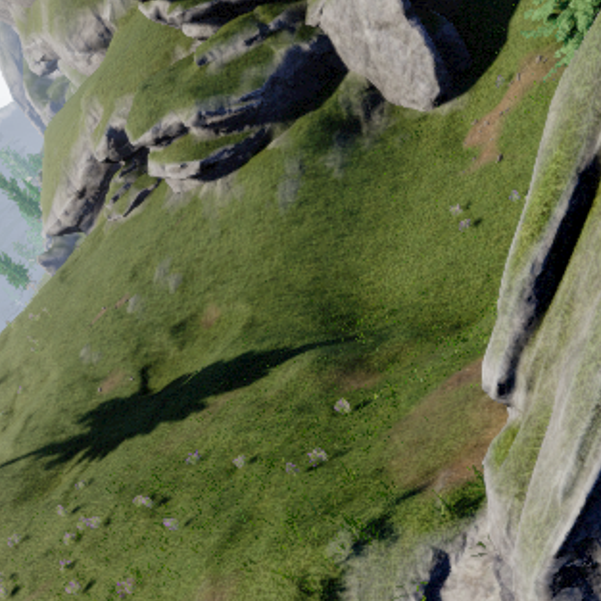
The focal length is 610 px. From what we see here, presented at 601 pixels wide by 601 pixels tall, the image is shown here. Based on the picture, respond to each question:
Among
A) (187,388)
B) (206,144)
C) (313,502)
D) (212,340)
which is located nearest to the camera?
(313,502)

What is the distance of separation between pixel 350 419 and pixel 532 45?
73.5 feet

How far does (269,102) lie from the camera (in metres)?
42.5

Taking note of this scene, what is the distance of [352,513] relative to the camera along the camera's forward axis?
50.9ft

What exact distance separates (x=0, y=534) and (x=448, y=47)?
35.6m

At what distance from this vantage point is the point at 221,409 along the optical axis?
28.3 metres

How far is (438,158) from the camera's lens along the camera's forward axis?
35.6 metres

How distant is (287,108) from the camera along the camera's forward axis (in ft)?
140

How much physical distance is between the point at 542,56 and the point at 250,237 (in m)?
17.4

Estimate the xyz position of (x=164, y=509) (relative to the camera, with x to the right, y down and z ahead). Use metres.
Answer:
(-5.56, 8.52, 23.46)

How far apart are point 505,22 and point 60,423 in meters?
33.2

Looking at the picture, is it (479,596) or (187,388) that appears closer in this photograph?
(479,596)

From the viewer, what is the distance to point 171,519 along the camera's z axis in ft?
69.0

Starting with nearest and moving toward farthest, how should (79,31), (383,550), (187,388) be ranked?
(383,550) → (187,388) → (79,31)

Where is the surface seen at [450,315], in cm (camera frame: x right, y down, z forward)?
(623, 89, 2732)

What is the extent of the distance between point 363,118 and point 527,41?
32.1ft

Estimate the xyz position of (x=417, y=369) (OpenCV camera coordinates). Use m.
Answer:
(4.28, 2.75, 23.50)

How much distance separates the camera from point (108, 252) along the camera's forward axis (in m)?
49.6

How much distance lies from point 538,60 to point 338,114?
12.1 meters

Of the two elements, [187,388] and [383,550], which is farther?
[187,388]

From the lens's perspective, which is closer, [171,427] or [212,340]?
[171,427]

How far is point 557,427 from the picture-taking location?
7.49 metres

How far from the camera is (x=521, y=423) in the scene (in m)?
8.98
